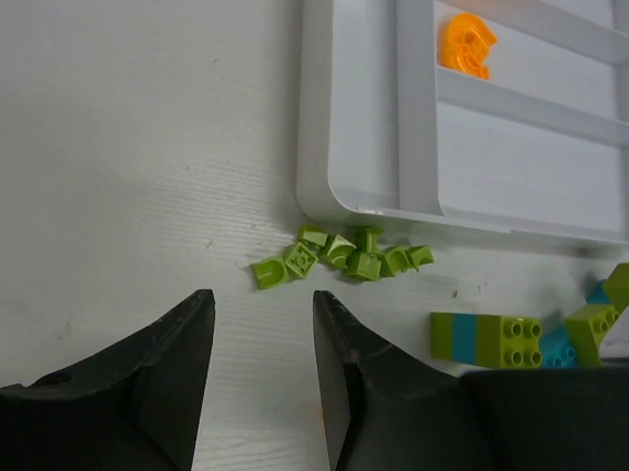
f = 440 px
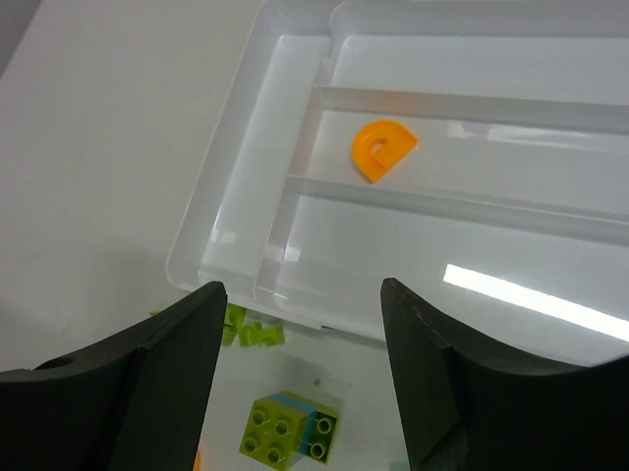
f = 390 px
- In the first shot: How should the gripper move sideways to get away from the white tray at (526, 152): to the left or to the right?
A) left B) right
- A
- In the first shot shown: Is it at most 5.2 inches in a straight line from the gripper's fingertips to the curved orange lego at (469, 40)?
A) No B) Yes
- A
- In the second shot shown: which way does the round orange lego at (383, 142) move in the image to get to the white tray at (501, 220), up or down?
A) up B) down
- B
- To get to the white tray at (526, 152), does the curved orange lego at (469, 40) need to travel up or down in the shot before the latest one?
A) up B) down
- B
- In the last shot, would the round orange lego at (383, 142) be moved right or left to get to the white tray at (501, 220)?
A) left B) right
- B
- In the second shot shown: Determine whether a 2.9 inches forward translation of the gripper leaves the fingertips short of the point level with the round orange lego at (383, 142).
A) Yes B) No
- A
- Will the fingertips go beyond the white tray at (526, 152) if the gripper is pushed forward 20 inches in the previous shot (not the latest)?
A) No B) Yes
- B
